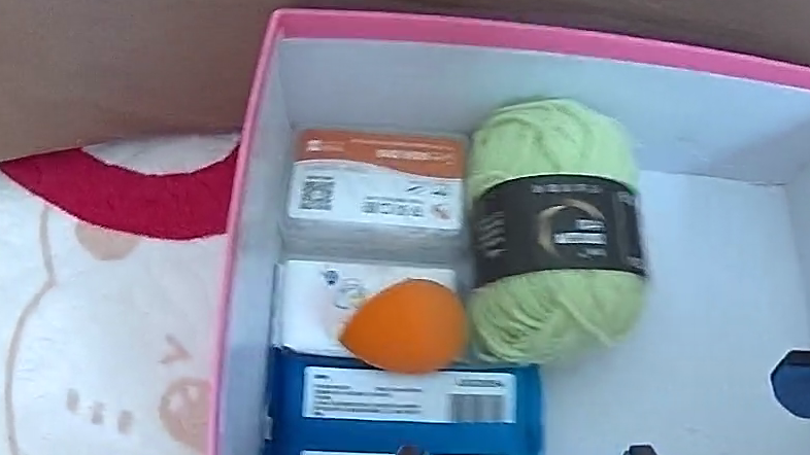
1. To slide the green yarn ball near (554, 313) away from the orange egg-shaped foam ball near (411, 326), which way should I push it, left or right, from the camera's view?
A. right
B. left
A
2. Sweeping the green yarn ball near (554, 313) closer to the orange egg-shaped foam ball near (411, 326): fingers go on which side of the green yarn ball near (554, 313), right or left, in the camera view?
A. left
B. right
B
3. Scanning the photo from its left edge to its right, does the centre come after or before the pink box near (778, 197)?
A. after
B. before
B
